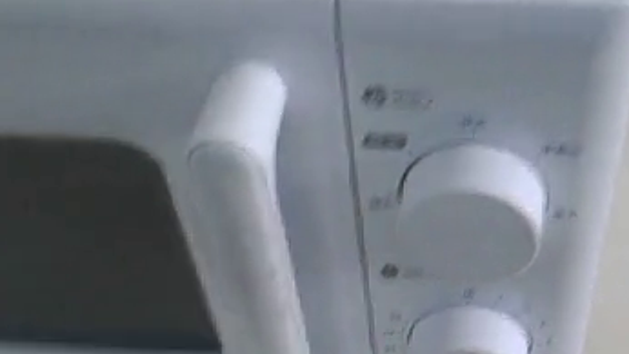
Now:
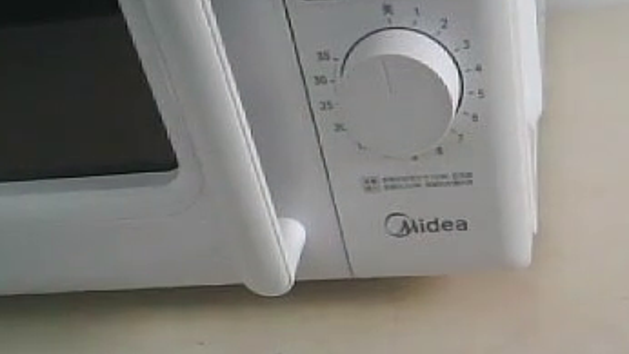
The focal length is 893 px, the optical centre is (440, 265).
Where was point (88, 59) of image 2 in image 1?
[144, 278]
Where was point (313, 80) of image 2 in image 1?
[382, 332]
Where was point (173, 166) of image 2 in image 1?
out of view
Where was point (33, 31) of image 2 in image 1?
[89, 253]
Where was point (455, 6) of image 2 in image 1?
[538, 299]
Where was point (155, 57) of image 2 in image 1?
[221, 300]
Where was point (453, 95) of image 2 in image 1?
out of view
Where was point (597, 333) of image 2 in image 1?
out of view
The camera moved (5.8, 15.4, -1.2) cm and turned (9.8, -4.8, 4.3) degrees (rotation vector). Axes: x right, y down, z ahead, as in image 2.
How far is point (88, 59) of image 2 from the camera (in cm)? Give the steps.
Same point in image 1: (144, 278)
Lens distortion: small
Without the rotation = (144, 278) rotated by (-9.8, 4.8, -4.3) degrees = (228, 450)
Shift in y = 450 - 59 = 391 px
Pixels from centre = 450 - 265 = 185 px
Depth = (focal length * move down - pixels from centre * move ahead) / shift = (893 * 15.4 - 185 * (-1.2)) / 391 = (13752.2 - (-222)) / 391 = 13974.2 / 391 = 35.7 cm
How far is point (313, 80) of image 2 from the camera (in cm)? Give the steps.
Same point in image 1: (382, 332)
Lens distortion: small
Without the rotation = (382, 332) rotated by (-9.8, 4.8, -4.3) degrees = (468, 490)
Shift in y = 490 - 80 = 410 px
Pixels from centre = 490 - 265 = 225 px
Depth = (focal length * move down - pixels from centre * move ahead) / shift = (893 * 15.4 - 225 * (-1.2)) / 410 = (13752.2 - (-270)) / 410 = 14022.2 / 410 = 34.2 cm
